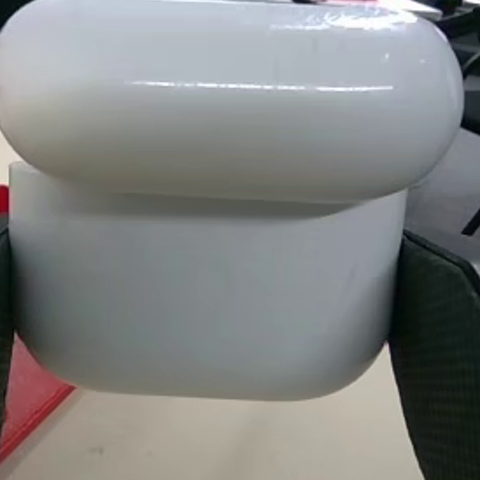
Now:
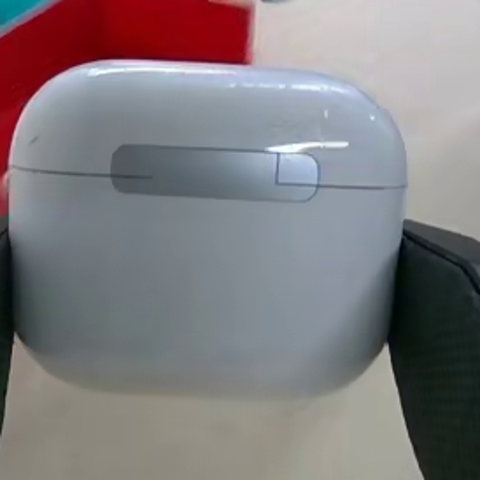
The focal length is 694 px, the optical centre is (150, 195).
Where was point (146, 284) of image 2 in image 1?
moved
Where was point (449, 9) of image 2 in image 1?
hidden
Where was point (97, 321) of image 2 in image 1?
moved
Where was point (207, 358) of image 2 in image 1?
moved
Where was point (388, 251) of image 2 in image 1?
on the gripper
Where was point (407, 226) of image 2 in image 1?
on the gripper
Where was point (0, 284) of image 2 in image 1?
on the gripper
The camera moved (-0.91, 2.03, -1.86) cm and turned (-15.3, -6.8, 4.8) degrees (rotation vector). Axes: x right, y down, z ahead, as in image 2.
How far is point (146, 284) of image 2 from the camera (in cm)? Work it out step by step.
In image 1: it moved, so can't triangulate
Depth ≈ 8.9 cm
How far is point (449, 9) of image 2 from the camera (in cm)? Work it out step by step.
In image 1: hidden, so can't triangulate
Depth ≈ 38.4 cm
